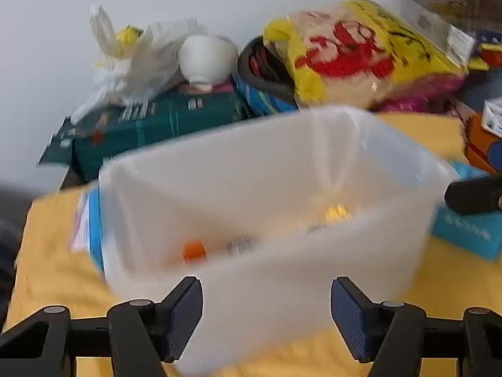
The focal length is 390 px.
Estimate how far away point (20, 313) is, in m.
0.347
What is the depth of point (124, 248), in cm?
26.7
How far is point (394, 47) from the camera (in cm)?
50.4
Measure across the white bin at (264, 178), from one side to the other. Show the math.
Physical span ~ 20.8 cm
Edge pixels: (239, 124), (321, 327)
Apparent span = sqrt((321 - 239)**2 + (327 - 124)**2) = 219 px
